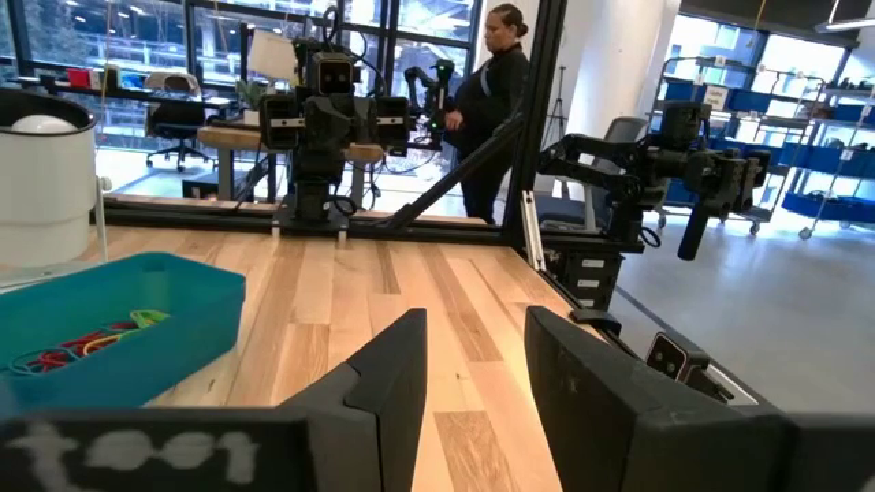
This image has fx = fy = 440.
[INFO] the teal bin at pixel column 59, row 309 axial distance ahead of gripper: 23.9 centimetres
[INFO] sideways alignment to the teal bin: 33.9 centimetres left
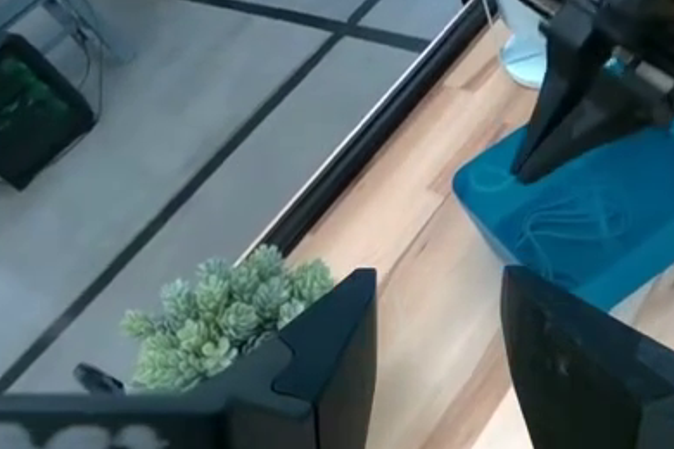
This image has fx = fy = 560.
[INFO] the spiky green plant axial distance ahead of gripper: 16.6 centimetres
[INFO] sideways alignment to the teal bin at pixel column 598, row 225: 11.6 centimetres right
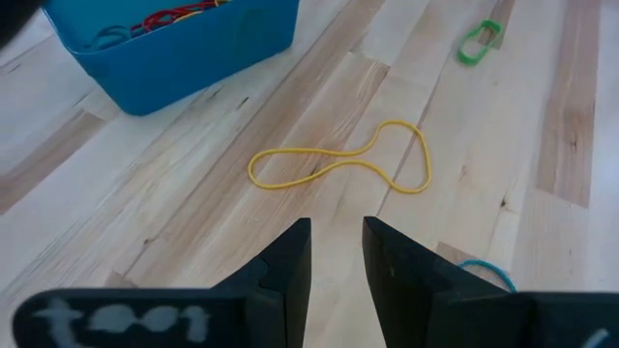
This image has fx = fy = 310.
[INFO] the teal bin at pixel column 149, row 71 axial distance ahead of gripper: 13.8 centimetres
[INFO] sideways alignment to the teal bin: 12.7 centimetres left
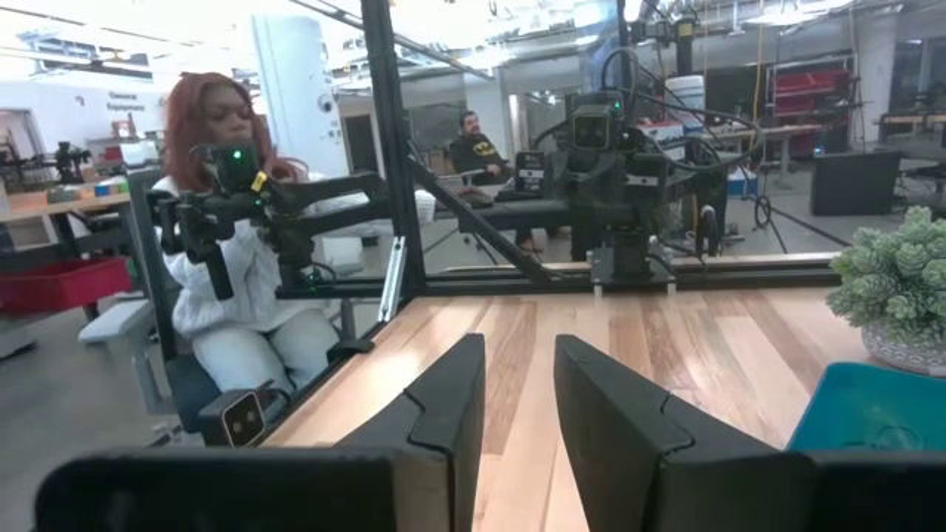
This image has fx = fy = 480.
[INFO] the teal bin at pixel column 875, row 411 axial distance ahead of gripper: 18.3 centimetres
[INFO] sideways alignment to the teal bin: 27.2 centimetres right
